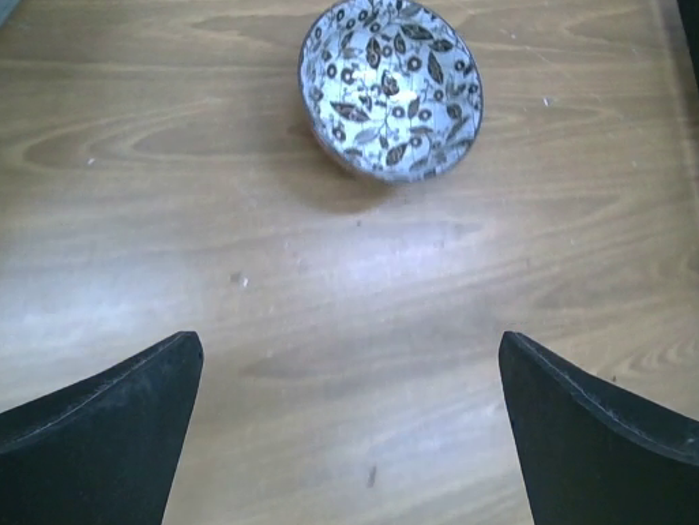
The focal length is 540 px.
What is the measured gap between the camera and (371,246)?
360mm

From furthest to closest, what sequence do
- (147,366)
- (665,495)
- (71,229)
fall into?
(71,229)
(147,366)
(665,495)

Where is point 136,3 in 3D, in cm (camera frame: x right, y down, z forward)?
(-13.1, -16.0, 33.7)

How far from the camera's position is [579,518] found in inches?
3.60

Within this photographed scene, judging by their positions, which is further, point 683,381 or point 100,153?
point 683,381

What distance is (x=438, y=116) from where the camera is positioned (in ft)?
1.182

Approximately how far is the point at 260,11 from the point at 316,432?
10.93 inches

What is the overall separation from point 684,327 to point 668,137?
0.166m

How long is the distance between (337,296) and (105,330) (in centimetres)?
13.8

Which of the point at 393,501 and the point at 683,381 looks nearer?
the point at 393,501

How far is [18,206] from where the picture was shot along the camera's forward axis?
0.303 m

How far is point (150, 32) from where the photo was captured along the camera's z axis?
1.107 feet

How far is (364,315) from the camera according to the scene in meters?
0.352

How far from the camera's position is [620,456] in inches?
2.99

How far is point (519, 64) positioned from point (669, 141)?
0.521ft

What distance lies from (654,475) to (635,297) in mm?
403

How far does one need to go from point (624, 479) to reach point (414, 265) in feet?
0.966

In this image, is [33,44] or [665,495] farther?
[33,44]

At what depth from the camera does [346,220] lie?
0.358 metres

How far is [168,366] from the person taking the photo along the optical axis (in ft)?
0.420

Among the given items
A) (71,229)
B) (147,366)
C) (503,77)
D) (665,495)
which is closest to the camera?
(665,495)

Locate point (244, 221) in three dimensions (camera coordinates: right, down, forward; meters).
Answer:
(-0.065, -0.025, 0.338)

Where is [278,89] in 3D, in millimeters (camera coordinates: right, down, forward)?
(-46, -114, 357)
